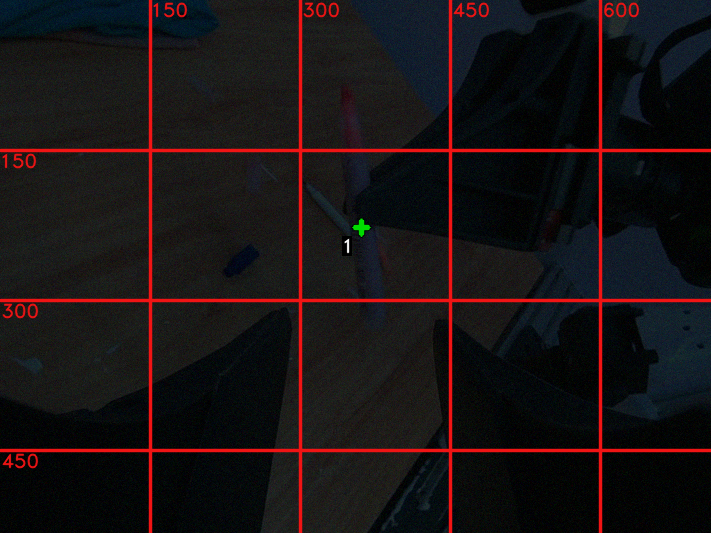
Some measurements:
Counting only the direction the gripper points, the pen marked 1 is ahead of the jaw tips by 5 cm.
